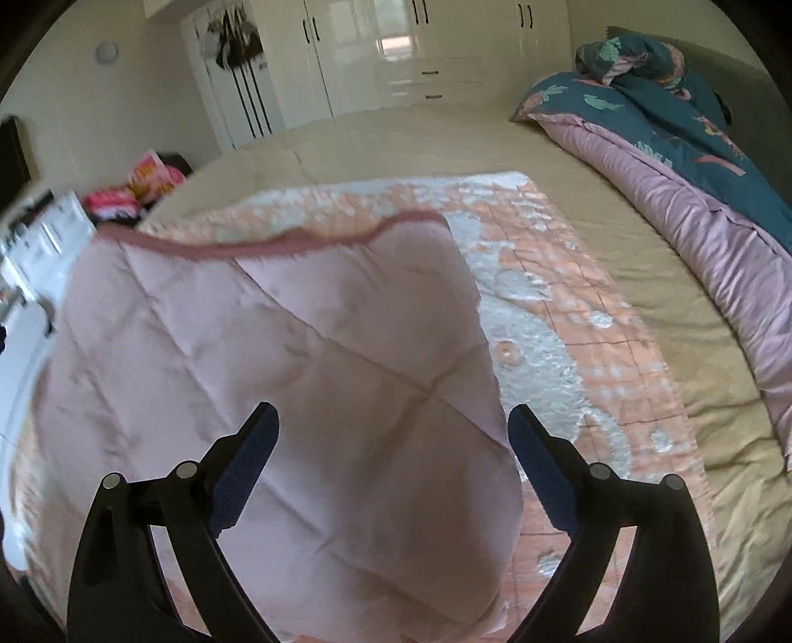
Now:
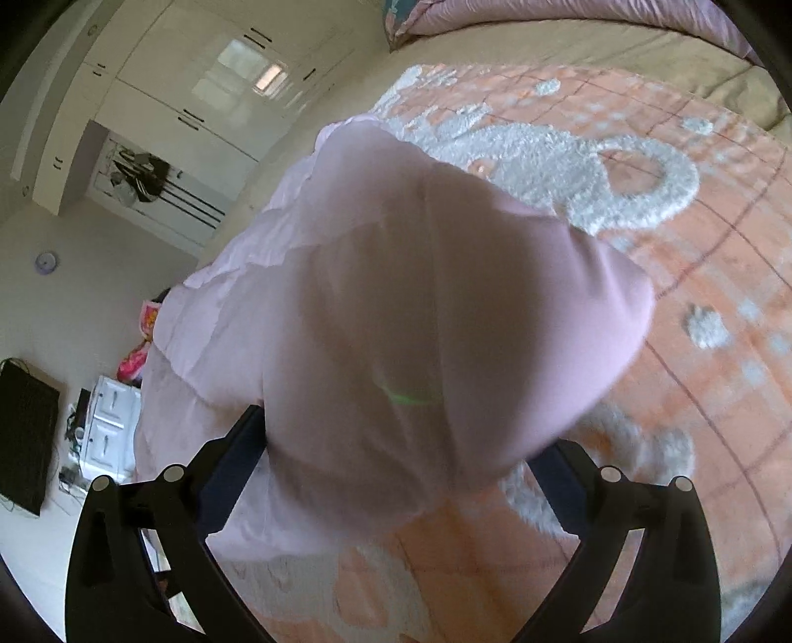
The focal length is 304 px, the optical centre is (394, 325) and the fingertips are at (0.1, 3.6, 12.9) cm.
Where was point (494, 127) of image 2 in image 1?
[540, 322]
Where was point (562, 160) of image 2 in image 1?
[559, 401]
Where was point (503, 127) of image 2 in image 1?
[546, 330]
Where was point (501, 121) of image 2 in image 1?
[549, 321]
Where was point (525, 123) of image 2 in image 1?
[562, 342]
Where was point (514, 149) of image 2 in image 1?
[539, 359]
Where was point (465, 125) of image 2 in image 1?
[523, 294]
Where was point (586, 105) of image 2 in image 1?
[611, 363]
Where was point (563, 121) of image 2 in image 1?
[585, 365]
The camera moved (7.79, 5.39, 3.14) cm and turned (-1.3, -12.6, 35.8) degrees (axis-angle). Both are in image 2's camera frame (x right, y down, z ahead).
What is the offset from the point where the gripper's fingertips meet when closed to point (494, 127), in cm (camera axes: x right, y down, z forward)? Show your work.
In image 1: (540, 322)
Lens distortion: too large to triangulate
Depth by eye ≈ 19.6 cm
Right of the camera ≈ 8.0 cm
Down from the camera ≈ -15.8 cm
From the fingertips = (right, down, depth) - fingertips = (8.0, -15.8, 19.6) - (0.1, 3.6, 12.9) = (7.9, -19.4, 6.7) cm
Would the fingertips close on that exact spot? no
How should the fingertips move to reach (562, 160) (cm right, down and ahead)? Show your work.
In image 1: (559, 401)
Lens distortion: noticeable, but triangulation still works here
Without the rotation = (559, 401) rotated by (1.3, 12.6, -35.8) degrees = (670, 254)
Disparity in x = 670 - 562 = 108 px
Pixels from centre = 670 - 394 = 276 px
Depth = (focal length · move right - pixels from centre · move ahead) / disparity = (304 · 7.79 - 276 · 3.14) / 108 = (2368.16 - 866.64) / 108 = 1501.52 / 108 = 13.9 cm
Right of the camera ≈ 9.9 cm
Down from the camera ≈ -9.6 cm
From the fingertips = (right, down, depth) - fingertips = (9.9, -9.6, 13.9) - (0.1, 3.6, 12.9) = (9.8, -13.2, 1.0) cm
Would the fingertips close on that exact spot? no
